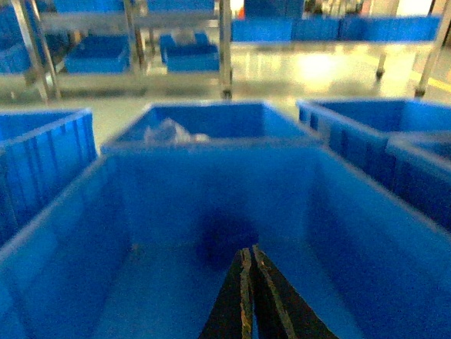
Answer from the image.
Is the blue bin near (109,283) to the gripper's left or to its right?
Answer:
I'm going with left.
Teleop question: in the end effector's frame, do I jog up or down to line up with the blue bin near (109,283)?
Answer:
Move down.
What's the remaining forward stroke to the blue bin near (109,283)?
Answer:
21.2 cm more.
